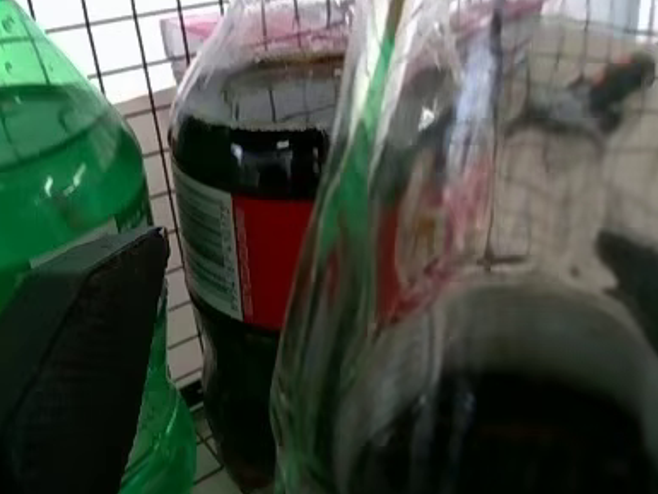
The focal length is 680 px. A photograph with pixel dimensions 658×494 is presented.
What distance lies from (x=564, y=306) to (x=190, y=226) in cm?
10.6

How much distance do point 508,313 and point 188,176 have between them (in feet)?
0.32

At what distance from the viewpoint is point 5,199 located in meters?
0.11

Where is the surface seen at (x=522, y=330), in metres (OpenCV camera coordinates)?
(0.017, 0.007, 0.061)

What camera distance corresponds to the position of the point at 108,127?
0.13 m

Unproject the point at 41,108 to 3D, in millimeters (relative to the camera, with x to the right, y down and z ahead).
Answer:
(-51, -25, 119)

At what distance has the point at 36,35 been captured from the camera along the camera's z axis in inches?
4.84

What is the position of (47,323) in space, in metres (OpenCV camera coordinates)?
(-0.028, 0.008, 0.068)

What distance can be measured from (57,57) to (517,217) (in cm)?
10.0

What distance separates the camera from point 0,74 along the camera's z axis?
11.4 cm

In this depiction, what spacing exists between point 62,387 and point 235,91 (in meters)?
0.08

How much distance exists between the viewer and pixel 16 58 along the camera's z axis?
11.7cm

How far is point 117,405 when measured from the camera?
0.258ft

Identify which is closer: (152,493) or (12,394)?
(12,394)

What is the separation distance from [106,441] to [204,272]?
3.21 inches

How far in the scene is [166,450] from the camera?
0.548 feet

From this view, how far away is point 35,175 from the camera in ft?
0.38

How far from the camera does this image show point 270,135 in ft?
0.44

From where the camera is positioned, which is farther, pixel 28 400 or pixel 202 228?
pixel 202 228

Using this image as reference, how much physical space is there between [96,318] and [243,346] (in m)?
0.09
